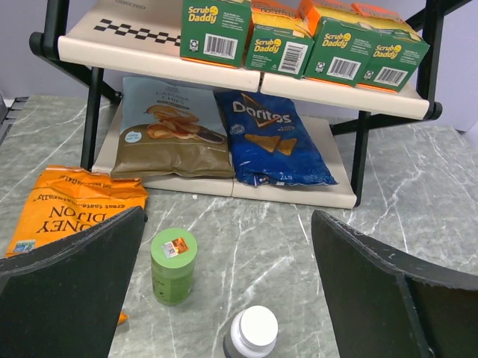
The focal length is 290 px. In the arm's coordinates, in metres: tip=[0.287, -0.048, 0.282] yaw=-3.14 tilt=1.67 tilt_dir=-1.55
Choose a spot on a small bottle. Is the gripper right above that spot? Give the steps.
Small bottle: at (251, 338)
Spot straight below the gripper: (188, 357)
Error right in the picture ≈ 0.056 m
Error up in the picture ≈ -0.001 m
Picture right, in the arm's axes = (cos(yaw), sin(yaw)) = (cos(-3.14), sin(-3.14)) = (-1.000, -0.002)
Picture up, in the arm's axes = (-sin(yaw), cos(yaw)) = (0.002, -1.000)
Move = error right × picture right + error up × picture up = 0.056 × (-1.000, -0.002) + (-0.001) × (0.002, -1.000) = (-0.056, 0.001) m
Goal = tip + move = (0.287, -0.048) + (-0.056, 0.001) = (0.231, -0.047) m
Distance to move = √((-0.056)² + 0.001²) = 0.056 m
Lined up (within 0.02 m)? 0.056 ≥ 0.02, so no
